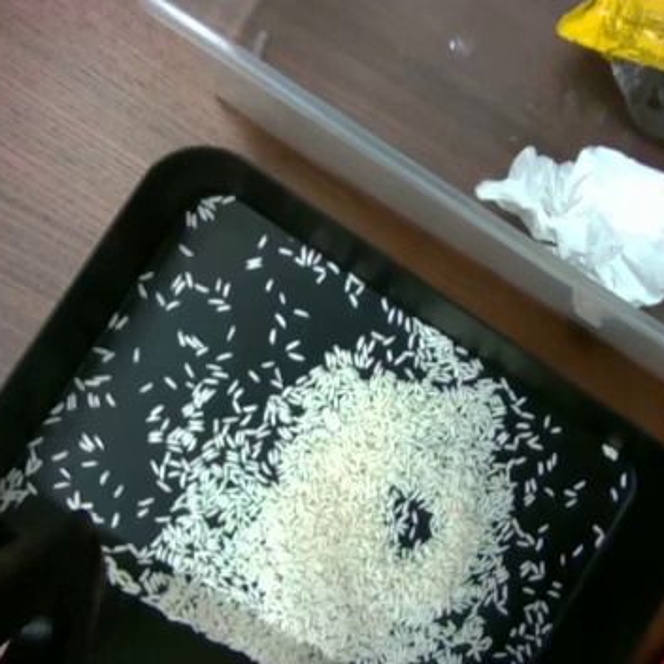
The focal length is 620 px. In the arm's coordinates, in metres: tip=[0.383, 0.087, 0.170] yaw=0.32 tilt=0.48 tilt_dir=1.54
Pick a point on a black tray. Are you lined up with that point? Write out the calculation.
Black tray: pixel (617, 587)
Where the gripper would land: (329, 401)
Offset right in the picture ≈ 0.135 m
Offset up in the picture ≈ -0.087 m
Picture right, in the arm's axes = (cos(yaw), sin(yaw)) = (cos(0.32), sin(0.32)) = (0.949, 0.315)
Picture up, in the arm's axes = (-sin(yaw), cos(yaw)) = (-0.315, 0.949)
Move = offset right × picture right + offset up × picture up = 0.135 × (0.949, 0.315) + (-0.087) × (-0.315, 0.949) = (0.156, -0.040) m
Goal = tip + move = (0.383, 0.087) + (0.156, -0.040) = (0.539, 0.047) m
Length of the move = √(0.156² + (-0.040)²) = 0.161 m
Lined up (within 0.02 m)? 0.161 ≥ 0.02, so no
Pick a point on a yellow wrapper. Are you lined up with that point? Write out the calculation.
Yellow wrapper: pixel (655, 25)
Where the gripper would land: (329, 401)
Offset right in the picture ≈ 0.130 m
Offset up in the picture ≈ 0.160 m
Picture right, in the arm's axes = (cos(yaw), sin(yaw)) = (cos(0.32), sin(0.32)) = (0.949, 0.315)
Picture up, in the arm's axes = (-sin(yaw), cos(yaw)) = (-0.315, 0.949)
Move = offset right × picture right + offset up × picture up = 0.130 × (0.949, 0.315) + 0.160 × (-0.315, 0.949) = (0.073, 0.193) m
Goal = tip + move = (0.383, 0.087) + (0.073, 0.193) = (0.456, 0.280) m
Length of the move = √(0.073² + 0.193²) = 0.206 m
Lined up (within 0.02 m)? 0.206 ≥ 0.02, so no
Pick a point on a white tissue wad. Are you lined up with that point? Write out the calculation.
White tissue wad: pixel (634, 227)
Where the gripper would land: (329, 401)
Offset right in the picture ≈ 0.123 m
Offset up in the picture ≈ 0.076 m
Picture right, in the arm's axes = (cos(yaw), sin(yaw)) = (cos(0.32), sin(0.32)) = (0.949, 0.315)
Picture up, in the arm's axes = (-sin(yaw), cos(yaw)) = (-0.315, 0.949)
Move = offset right × picture right + offset up × picture up = 0.123 × (0.949, 0.315) + 0.076 × (-0.315, 0.949) = (0.093, 0.111) m
Goal = tip + move = (0.383, 0.087) + (0.093, 0.111) = (0.476, 0.198) m
Length of the move = √(0.093² + 0.111²) = 0.145 m
Lined up (within 0.02 m)? 0.145 ≥ 0.02, so no
